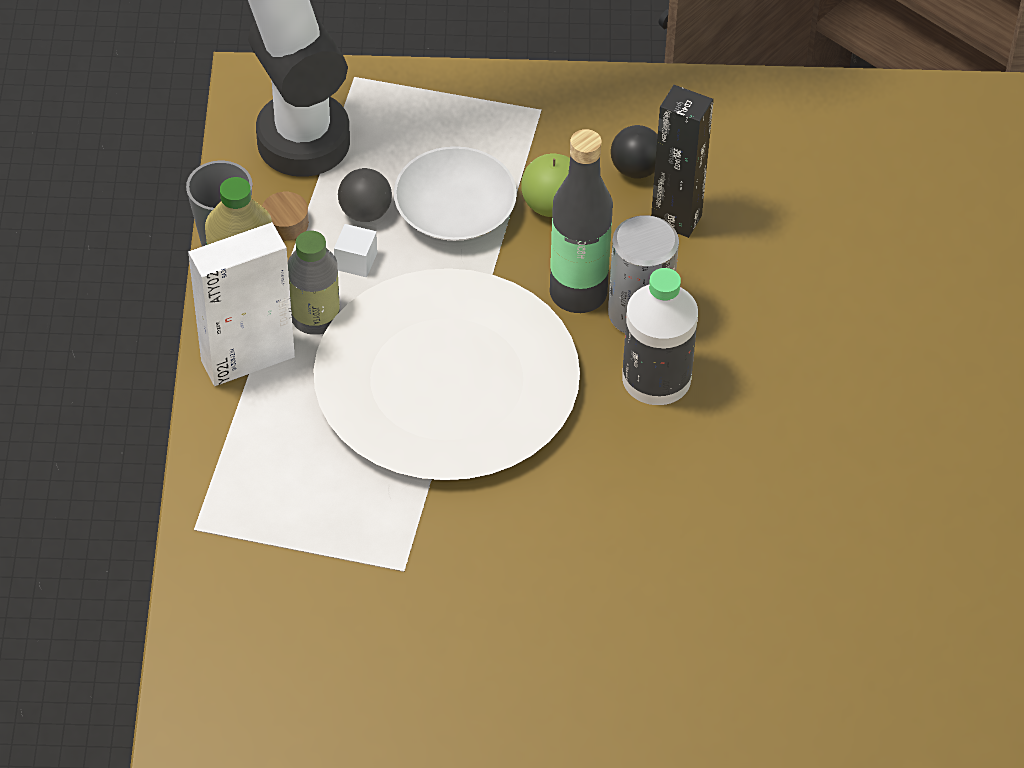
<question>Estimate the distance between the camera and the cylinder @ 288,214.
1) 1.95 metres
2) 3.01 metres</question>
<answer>2) 3.01 metres</answer>
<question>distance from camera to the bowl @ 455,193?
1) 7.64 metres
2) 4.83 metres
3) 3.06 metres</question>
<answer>3) 3.06 metres</answer>
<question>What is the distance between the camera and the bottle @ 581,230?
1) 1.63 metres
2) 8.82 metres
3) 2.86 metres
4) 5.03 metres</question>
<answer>3) 2.86 metres</answer>
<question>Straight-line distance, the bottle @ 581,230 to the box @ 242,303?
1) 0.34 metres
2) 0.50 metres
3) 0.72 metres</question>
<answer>1) 0.34 metres</answer>
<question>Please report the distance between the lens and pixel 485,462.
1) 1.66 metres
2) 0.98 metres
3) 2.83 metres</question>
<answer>3) 2.83 metres</answer>
